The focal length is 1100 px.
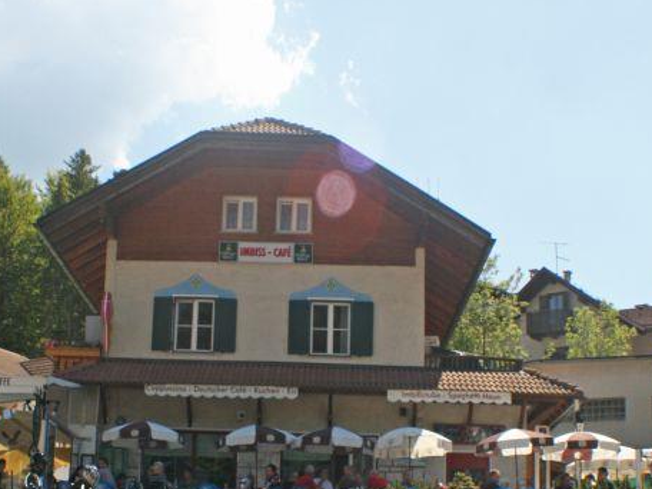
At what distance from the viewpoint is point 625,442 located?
5216cm

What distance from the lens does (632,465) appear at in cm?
2961

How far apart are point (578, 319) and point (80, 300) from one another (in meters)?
31.5

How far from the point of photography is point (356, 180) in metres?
30.9

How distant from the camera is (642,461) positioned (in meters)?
26.5

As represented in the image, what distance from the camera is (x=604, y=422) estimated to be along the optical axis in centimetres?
5317

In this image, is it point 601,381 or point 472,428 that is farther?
point 601,381

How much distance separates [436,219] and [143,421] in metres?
9.61

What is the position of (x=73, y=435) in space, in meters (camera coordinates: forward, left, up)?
(28.06, 6.57, -4.96)

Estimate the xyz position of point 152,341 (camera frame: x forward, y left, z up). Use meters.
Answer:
(29.57, 4.73, -2.62)

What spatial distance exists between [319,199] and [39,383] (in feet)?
31.7

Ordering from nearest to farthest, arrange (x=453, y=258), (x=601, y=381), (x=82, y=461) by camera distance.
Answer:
(x=82, y=461) → (x=453, y=258) → (x=601, y=381)

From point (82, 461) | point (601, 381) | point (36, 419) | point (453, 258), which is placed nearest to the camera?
point (36, 419)

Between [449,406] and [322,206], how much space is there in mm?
6622

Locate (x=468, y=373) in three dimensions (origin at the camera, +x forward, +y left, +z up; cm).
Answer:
(2890, -375, -341)

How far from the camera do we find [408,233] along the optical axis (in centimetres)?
3055

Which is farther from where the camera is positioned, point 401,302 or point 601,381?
point 601,381

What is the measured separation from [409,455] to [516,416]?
247 inches

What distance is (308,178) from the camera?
30.8 meters

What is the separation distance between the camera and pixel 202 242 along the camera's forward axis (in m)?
30.4

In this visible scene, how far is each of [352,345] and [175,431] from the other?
17.6 feet

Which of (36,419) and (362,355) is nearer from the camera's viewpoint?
(36,419)

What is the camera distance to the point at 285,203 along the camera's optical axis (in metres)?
30.9
